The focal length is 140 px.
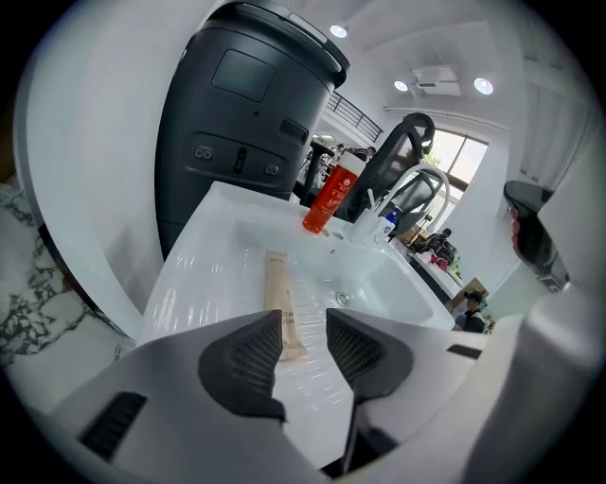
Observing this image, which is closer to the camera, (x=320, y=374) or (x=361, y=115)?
(x=320, y=374)

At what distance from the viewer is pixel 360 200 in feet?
2.590

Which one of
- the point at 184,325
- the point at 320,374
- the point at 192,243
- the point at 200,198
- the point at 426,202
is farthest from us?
the point at 426,202

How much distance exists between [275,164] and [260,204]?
0.227 m

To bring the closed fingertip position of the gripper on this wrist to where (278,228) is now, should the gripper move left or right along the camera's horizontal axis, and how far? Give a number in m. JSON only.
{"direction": "left", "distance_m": 0.068}

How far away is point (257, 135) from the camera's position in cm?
36.8

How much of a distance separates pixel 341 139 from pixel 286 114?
5.956m

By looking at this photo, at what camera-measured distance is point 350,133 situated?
4.503 m

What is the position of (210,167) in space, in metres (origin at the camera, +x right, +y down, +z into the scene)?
(-0.287, -0.230, 0.359)

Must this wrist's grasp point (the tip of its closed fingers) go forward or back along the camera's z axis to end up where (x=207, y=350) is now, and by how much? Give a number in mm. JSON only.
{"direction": "back", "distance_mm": 59}

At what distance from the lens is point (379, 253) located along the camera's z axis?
1.673ft

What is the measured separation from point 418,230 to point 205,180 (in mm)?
5082

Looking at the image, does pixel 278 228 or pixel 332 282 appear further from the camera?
pixel 332 282

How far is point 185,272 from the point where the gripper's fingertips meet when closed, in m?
0.143

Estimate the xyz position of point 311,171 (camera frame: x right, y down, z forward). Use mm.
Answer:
(40, -399, 745)

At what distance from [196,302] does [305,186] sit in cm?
78.5

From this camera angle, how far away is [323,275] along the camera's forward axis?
0.473m

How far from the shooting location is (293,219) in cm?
37.5

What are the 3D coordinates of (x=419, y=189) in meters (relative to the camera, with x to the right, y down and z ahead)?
(0.912, -0.425, 0.909)

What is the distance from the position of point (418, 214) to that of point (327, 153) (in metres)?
1.292

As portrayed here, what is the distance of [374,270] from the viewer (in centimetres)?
53.8

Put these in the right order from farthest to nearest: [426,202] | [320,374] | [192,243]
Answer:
[426,202] > [320,374] > [192,243]

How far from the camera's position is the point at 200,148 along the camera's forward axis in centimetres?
30.9

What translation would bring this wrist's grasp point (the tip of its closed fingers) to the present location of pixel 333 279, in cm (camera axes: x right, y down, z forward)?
(9.7, 7.9, 39.0)

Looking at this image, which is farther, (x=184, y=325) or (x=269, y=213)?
(x=269, y=213)

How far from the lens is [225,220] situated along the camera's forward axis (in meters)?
0.244

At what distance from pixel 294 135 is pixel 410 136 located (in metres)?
0.542
